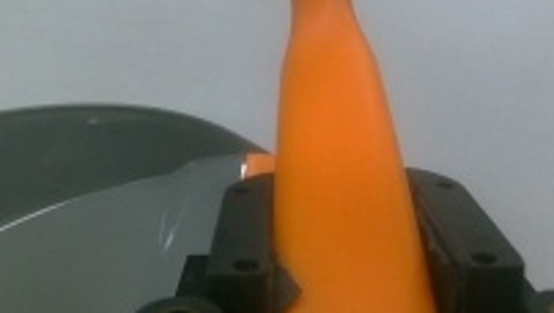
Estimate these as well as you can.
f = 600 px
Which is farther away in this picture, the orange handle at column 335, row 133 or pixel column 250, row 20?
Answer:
Pixel column 250, row 20
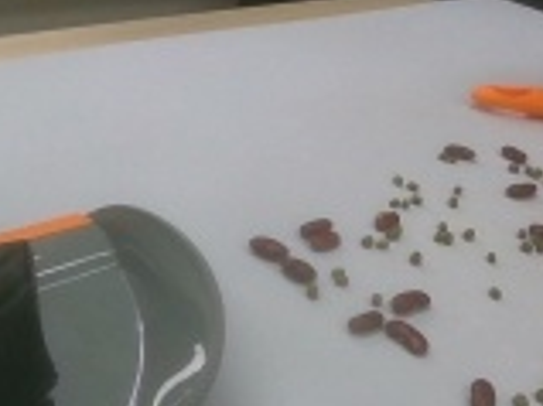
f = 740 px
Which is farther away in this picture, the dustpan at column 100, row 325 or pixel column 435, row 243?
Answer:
Pixel column 435, row 243
